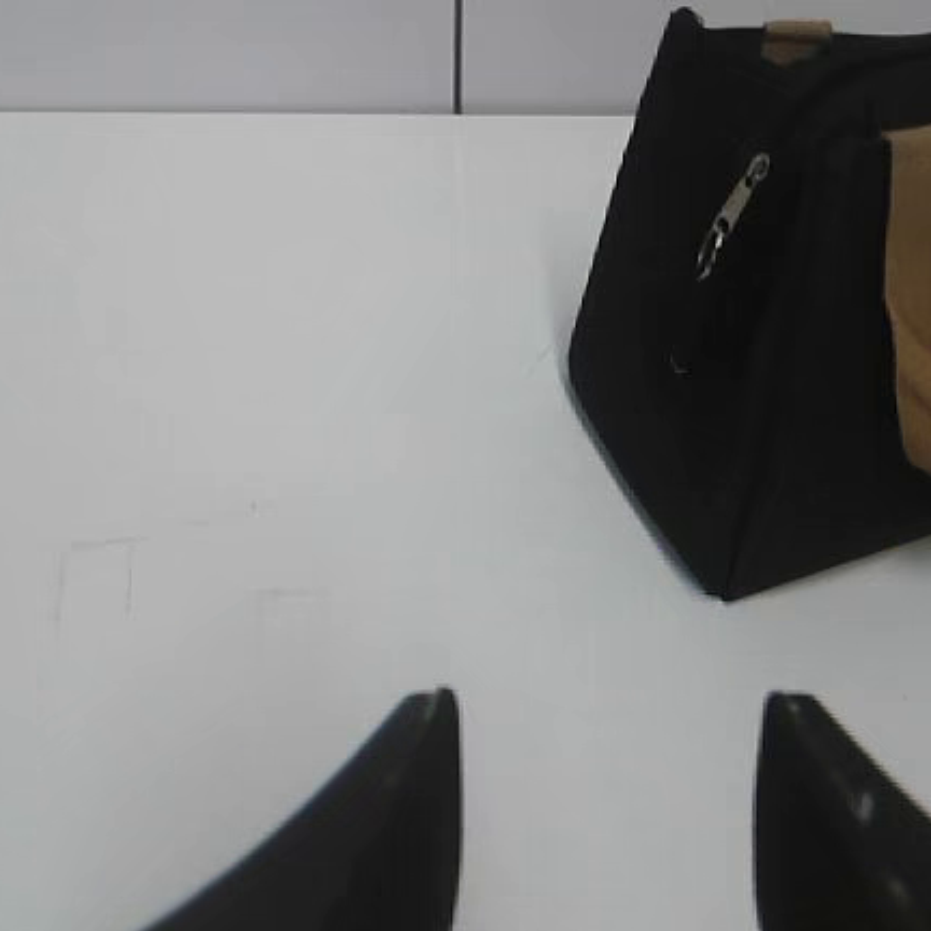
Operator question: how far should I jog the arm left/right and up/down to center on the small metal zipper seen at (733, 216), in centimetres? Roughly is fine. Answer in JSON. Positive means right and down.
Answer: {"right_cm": 4, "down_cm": -3}
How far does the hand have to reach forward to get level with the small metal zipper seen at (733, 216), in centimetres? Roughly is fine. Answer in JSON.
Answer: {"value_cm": 25}
